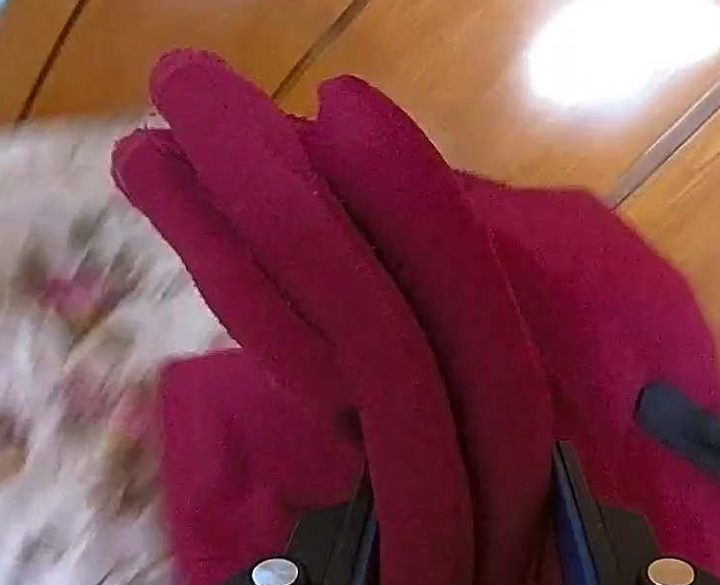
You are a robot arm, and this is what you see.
(1) Checking: how far is the dark red knit garment located at (397, 286) from my camera right now?
Solution: 10.0 cm
(2) If I'm looking through this camera, how far away is the spot at (117, 330)?
Solution: 33.8 cm
(3) Relative to the camera, is the spot at (67, 470) farther off than the spot at (308, 174)? (Y/N)
Solution: Y
